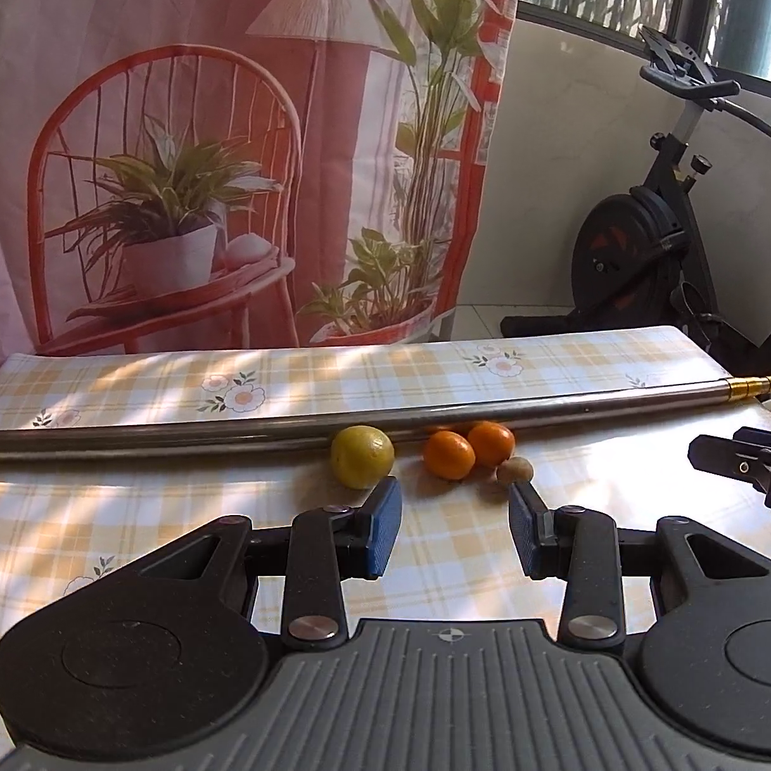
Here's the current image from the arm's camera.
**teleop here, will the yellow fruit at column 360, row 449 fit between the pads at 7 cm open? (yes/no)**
Yes.

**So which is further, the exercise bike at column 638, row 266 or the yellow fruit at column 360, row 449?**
The exercise bike is farther.

